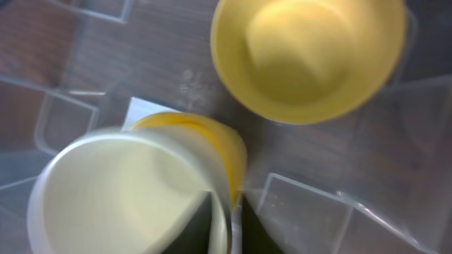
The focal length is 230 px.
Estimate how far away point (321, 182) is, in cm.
20.8
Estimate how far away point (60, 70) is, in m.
0.277
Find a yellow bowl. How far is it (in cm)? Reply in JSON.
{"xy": [306, 57], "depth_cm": 19.6}
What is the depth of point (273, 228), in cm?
21.6
